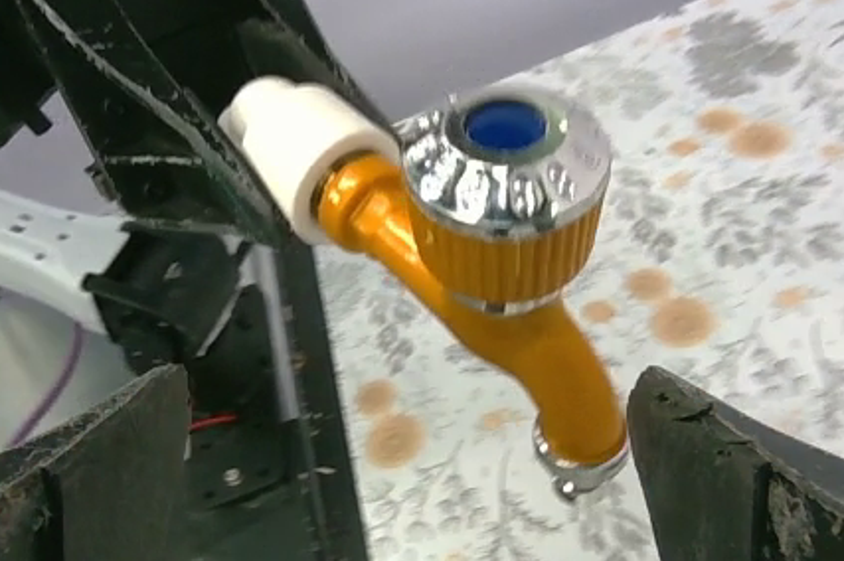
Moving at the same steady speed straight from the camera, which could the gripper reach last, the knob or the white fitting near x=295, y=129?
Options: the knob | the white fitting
the white fitting
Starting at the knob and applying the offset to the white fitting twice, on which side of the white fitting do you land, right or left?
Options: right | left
left
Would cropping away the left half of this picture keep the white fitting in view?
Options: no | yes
no
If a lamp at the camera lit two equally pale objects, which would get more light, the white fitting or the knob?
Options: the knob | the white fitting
the knob
